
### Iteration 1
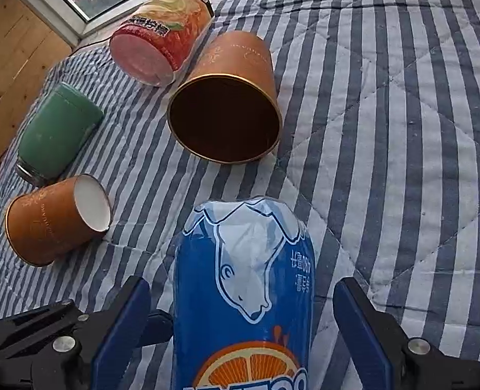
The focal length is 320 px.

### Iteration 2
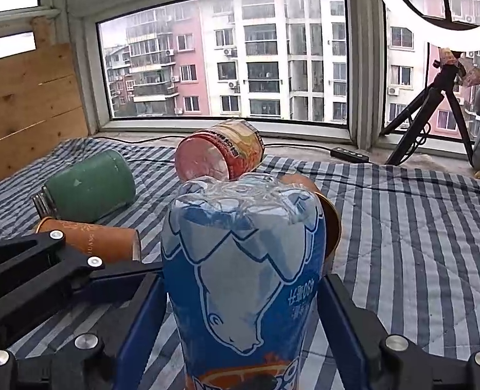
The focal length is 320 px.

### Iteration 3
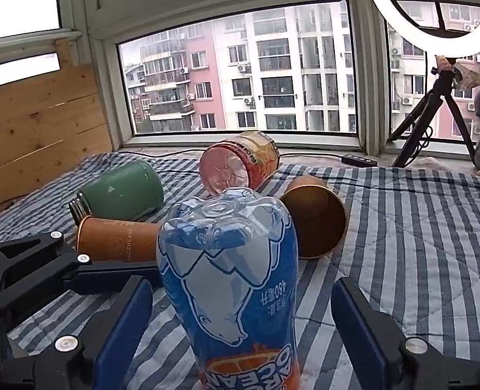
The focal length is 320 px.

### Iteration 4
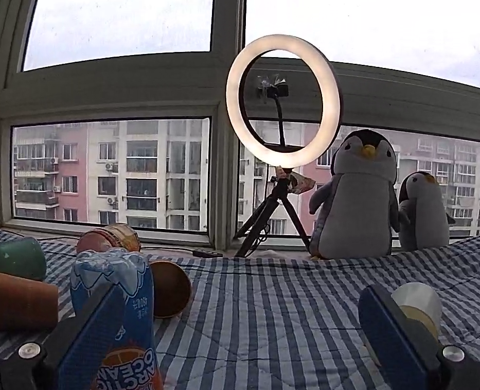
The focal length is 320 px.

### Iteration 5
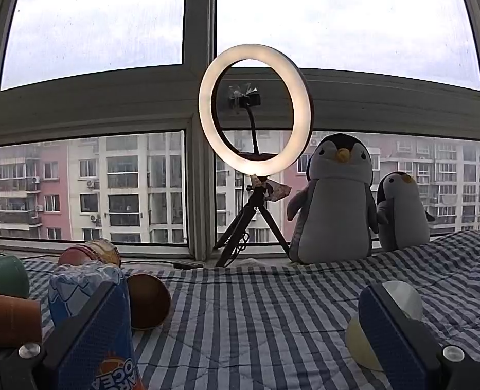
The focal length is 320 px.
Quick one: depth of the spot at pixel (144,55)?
approximately 726 mm
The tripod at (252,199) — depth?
approximately 662 mm
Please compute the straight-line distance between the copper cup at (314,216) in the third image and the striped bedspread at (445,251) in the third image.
approximately 145 mm
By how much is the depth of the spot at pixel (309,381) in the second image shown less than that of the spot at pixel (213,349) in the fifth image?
159 mm
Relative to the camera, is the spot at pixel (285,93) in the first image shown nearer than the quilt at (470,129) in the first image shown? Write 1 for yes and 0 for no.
0
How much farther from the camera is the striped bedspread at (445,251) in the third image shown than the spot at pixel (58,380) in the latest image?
211 mm
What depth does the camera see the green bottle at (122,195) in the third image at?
approximately 400 mm
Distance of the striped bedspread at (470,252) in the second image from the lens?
approximately 254 mm
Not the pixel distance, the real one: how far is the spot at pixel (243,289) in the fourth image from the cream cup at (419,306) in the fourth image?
approximately 283 mm
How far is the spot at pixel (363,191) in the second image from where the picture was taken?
approximately 390 mm
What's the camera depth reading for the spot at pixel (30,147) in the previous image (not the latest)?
approximately 803 mm
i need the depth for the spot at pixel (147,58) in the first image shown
approximately 293 mm
